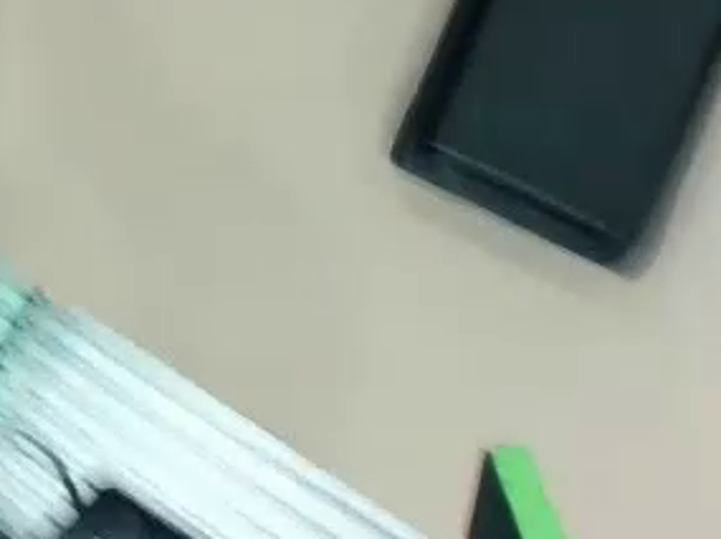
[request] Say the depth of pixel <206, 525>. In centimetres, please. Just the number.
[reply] 72.3
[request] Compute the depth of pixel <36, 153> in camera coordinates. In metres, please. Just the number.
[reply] 0.563
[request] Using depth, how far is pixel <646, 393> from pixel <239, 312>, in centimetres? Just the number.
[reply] 23.6
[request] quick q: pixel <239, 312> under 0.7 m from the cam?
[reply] Yep
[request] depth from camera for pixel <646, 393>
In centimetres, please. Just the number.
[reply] 45.8
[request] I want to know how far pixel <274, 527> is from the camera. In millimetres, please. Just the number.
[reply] 700
